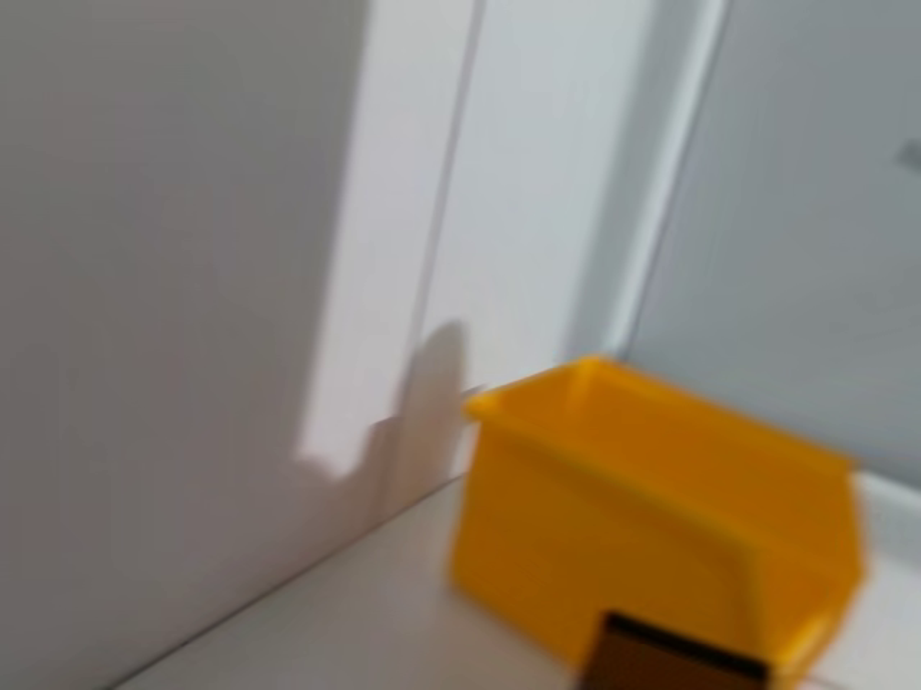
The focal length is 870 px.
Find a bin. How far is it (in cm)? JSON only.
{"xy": [625, 495], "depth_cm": 43.4}
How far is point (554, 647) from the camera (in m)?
0.475
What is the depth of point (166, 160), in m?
0.328
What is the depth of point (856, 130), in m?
0.753
